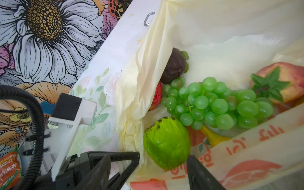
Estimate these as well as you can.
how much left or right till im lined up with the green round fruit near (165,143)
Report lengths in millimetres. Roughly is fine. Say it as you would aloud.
twenty-five millimetres right
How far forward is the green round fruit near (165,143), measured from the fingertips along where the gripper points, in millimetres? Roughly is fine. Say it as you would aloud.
forty-three millimetres
